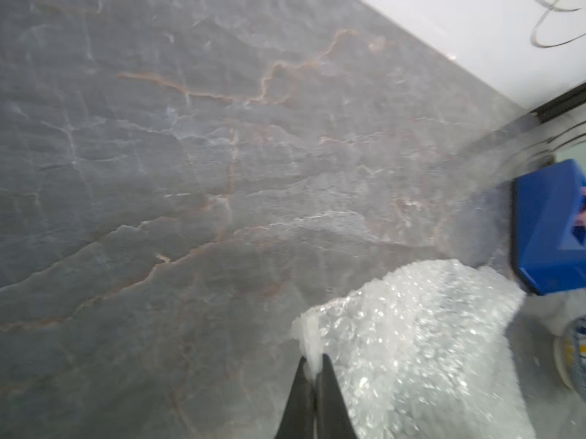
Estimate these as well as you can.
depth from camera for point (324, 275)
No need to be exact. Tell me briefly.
Roughly 153 mm.
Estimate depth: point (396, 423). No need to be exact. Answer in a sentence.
I'd say 148 mm.
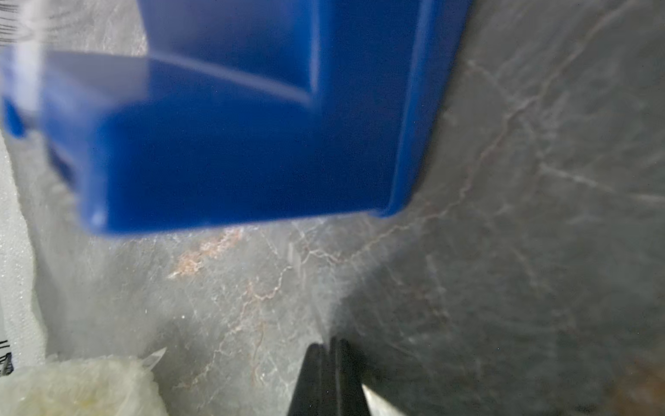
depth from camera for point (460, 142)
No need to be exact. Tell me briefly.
Roughly 70 mm.
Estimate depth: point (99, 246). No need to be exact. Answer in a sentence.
I'd say 220 mm.
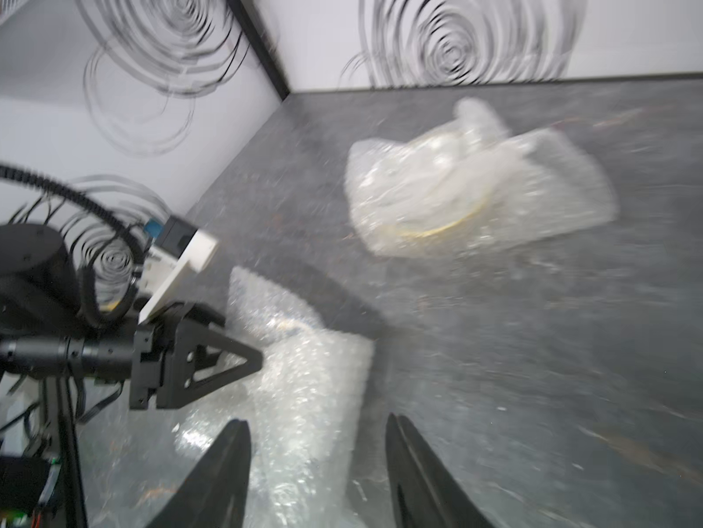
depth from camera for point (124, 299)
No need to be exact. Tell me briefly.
Roughly 234 mm.
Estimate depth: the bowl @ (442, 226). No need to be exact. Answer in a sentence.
I'd say 266 mm.
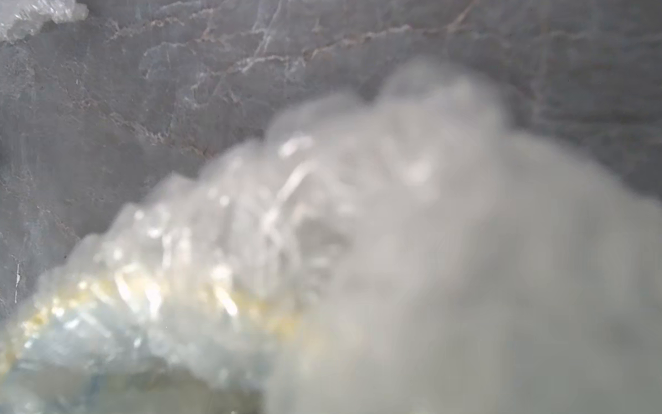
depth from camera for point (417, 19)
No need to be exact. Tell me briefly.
Roughly 98 mm.
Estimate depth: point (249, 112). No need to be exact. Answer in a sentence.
I'd say 122 mm.
